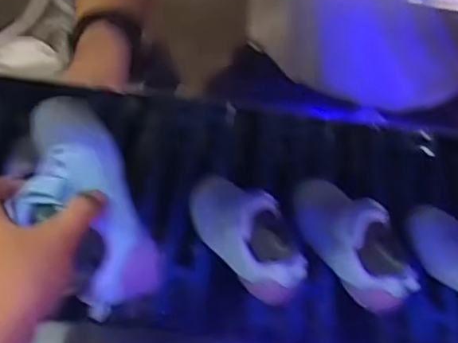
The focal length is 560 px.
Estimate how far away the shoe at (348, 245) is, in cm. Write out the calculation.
Edges: (303, 181), (402, 305)
True size across the view: about 17.4 cm
Size in the image = sqrt((402 - 303)^2 + (305 - 181)^2) = 159 px
Depth = focal length * true size / size in the image = 560 * 17.4 / 159 = 61.3 cm
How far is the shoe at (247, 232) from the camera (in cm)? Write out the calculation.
Edges: (201, 179), (299, 286)
True size across the view: about 15.7 cm
Size in the image = sqrt((299 - 201)^2 + (286 - 179)^2) = 145 px
Depth = focal length * true size / size in the image = 560 * 15.7 / 145 = 60.6 cm
